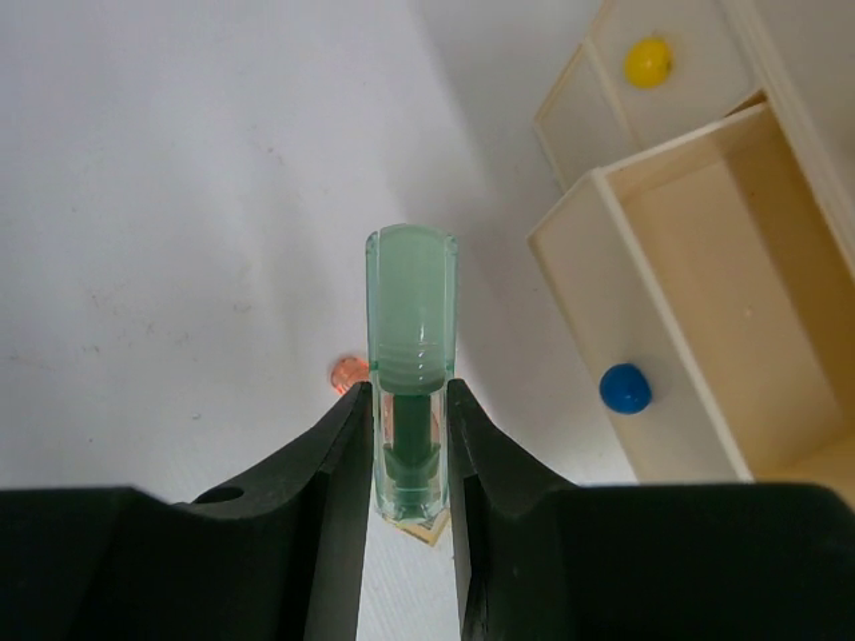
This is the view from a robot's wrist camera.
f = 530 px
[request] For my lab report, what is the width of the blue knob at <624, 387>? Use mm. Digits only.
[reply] 17
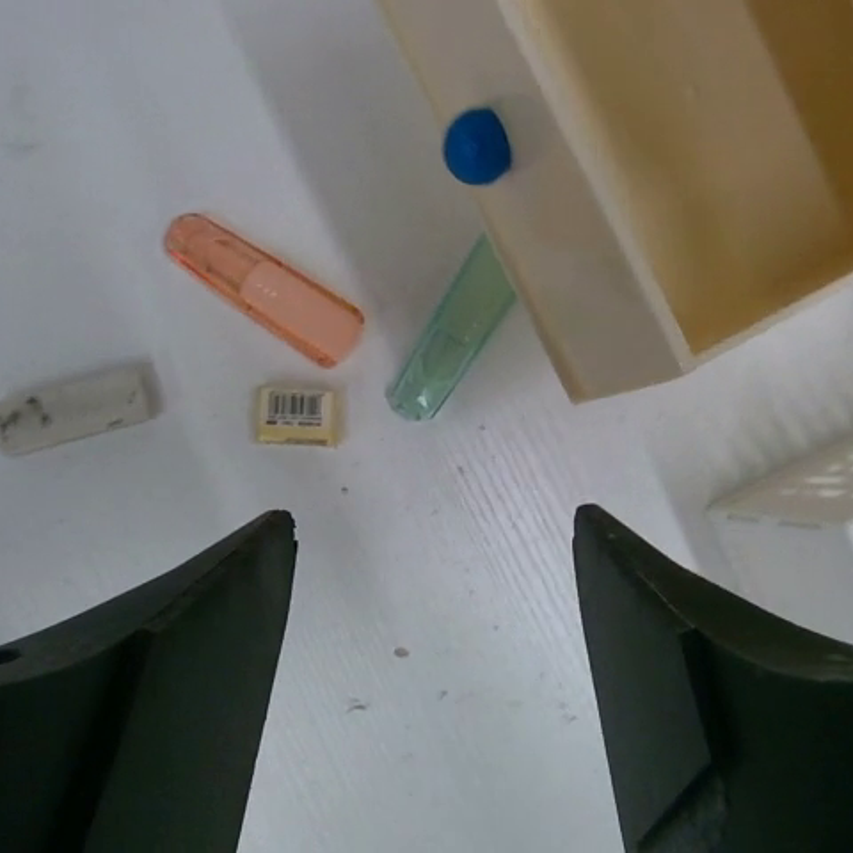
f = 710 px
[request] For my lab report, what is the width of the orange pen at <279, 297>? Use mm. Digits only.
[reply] 25
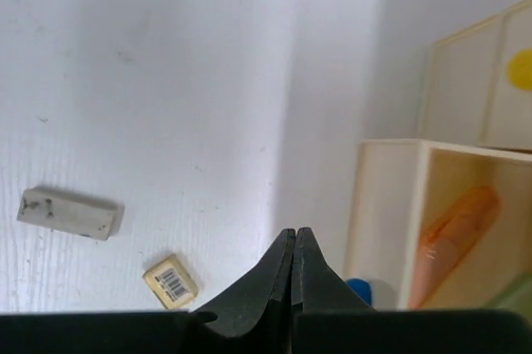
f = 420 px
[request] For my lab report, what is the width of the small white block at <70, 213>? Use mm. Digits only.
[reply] 23
